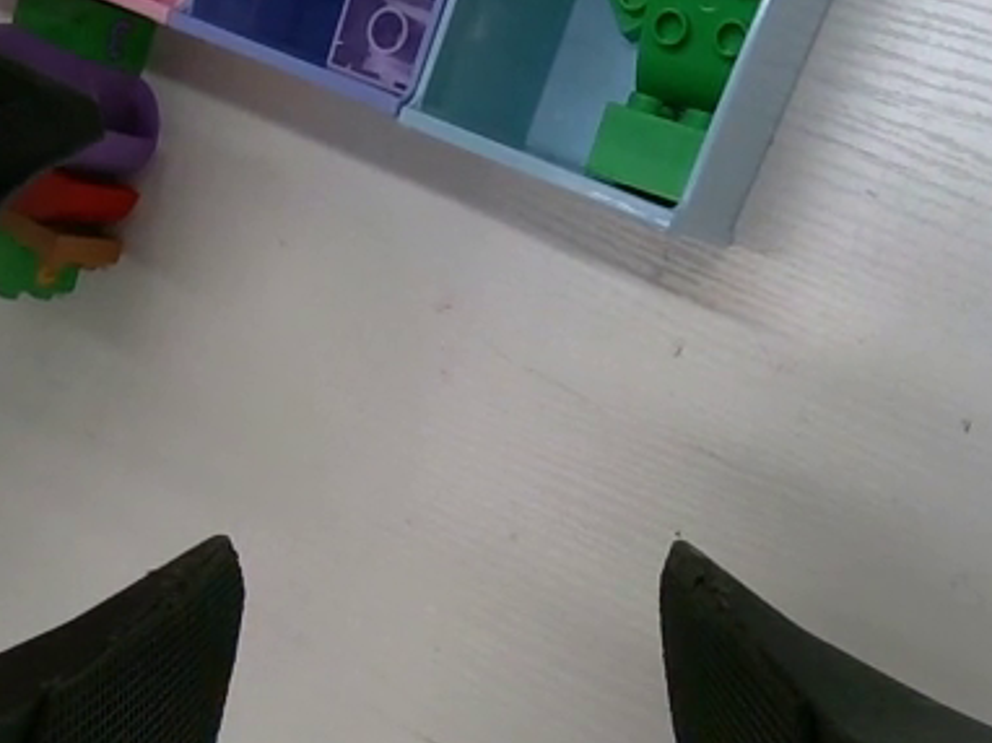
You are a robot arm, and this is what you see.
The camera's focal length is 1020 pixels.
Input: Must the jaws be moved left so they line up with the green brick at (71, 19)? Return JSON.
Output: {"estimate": true}
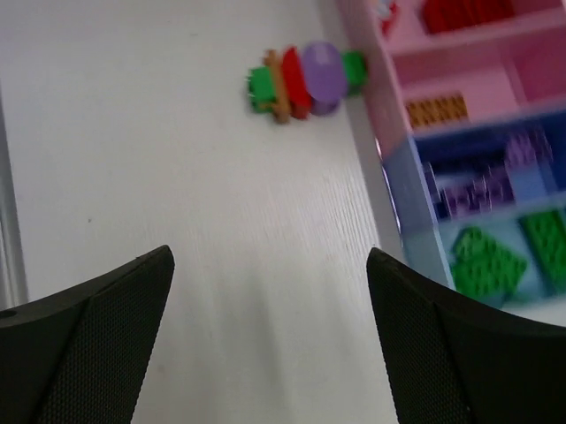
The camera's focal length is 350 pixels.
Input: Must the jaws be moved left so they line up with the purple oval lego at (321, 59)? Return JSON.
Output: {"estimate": false}
